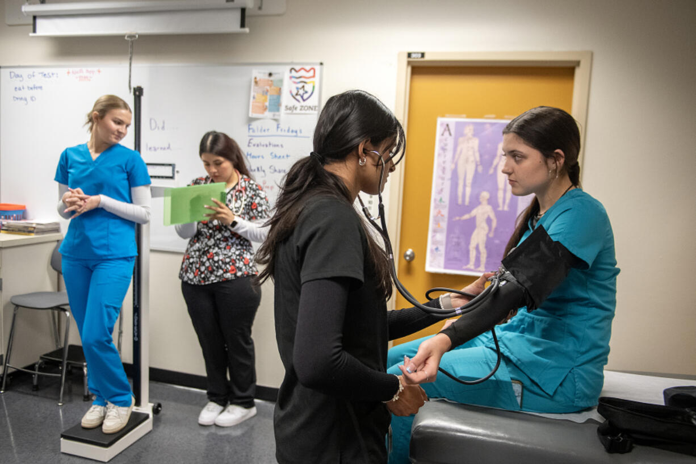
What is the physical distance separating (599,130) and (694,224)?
63 centimetres

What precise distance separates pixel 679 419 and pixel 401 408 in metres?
0.69

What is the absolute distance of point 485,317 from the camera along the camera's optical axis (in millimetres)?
1145

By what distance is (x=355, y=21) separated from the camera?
2469mm

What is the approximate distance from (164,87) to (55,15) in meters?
0.82

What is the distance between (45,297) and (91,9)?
1702mm

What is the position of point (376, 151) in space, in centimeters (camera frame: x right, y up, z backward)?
(6, 16, -96)

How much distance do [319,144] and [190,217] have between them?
1.31 m

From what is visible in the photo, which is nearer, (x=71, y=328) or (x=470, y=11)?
(x=470, y=11)

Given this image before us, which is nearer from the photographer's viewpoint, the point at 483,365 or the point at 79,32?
the point at 483,365

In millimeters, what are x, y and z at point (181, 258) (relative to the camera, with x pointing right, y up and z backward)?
(-1005, -161, -2834)

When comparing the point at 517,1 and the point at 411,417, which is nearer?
the point at 411,417

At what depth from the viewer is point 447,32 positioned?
2.36m

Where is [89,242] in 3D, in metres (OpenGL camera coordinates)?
(-1.14, -0.05, -2.07)

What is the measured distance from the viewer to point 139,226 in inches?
88.9

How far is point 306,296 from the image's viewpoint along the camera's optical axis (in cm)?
78

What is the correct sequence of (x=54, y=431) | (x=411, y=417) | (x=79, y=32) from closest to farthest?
(x=411, y=417) → (x=54, y=431) → (x=79, y=32)

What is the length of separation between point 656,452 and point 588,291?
398mm

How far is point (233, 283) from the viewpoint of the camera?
230 centimetres

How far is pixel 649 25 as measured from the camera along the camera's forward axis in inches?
85.3

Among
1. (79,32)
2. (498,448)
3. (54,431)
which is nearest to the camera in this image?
(498,448)

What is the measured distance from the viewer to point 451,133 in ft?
8.02

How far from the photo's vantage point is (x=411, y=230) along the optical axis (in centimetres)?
255
